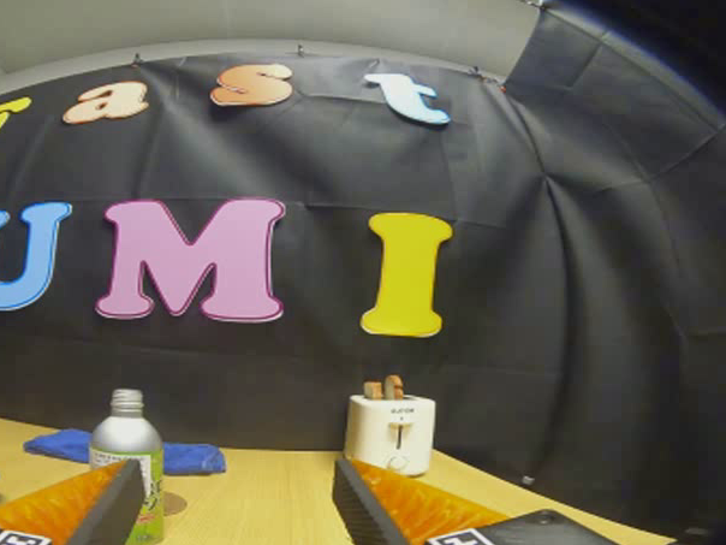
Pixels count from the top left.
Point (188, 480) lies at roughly 430 millimetres from the camera.
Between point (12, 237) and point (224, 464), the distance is 687 millimetres.
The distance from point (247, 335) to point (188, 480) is 325 millimetres.
